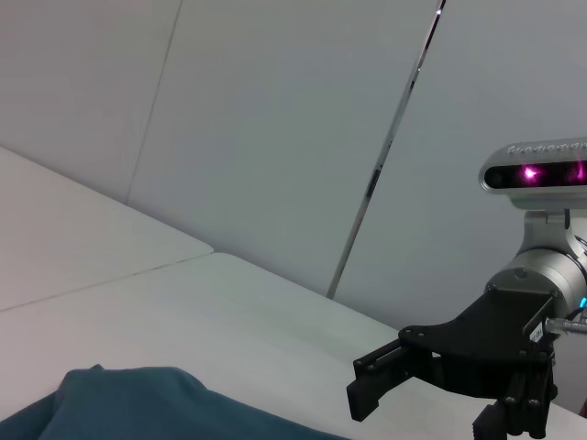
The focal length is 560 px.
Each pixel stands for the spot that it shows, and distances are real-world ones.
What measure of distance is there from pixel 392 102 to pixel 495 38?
0.153m

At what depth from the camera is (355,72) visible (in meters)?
0.801

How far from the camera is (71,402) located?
1.287ft

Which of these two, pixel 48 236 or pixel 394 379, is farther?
pixel 48 236

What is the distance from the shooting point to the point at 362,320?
780 mm

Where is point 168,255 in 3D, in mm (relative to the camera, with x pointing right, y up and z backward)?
(-164, -44, -772)

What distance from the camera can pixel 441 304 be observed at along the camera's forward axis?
2.621 ft

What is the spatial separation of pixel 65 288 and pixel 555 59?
2.126 feet

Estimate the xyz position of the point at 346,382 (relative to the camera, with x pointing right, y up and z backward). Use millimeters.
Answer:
(61, -164, -579)

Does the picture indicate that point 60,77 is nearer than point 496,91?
No

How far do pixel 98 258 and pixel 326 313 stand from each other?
303mm

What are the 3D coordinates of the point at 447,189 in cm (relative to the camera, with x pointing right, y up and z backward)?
(22.2, 4.8, -78.0)

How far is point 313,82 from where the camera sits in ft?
2.695

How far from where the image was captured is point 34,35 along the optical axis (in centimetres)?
96.6

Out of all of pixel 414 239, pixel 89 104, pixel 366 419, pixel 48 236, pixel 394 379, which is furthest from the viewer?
pixel 89 104

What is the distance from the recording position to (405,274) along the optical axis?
81.1 cm

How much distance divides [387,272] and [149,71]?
49.5 cm

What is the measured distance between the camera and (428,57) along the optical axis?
76.9 cm

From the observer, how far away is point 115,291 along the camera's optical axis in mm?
607

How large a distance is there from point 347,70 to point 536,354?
58.6 cm

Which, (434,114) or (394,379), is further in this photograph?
(434,114)

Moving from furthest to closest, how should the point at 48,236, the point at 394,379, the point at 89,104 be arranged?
the point at 89,104, the point at 48,236, the point at 394,379

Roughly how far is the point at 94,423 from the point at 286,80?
0.586m
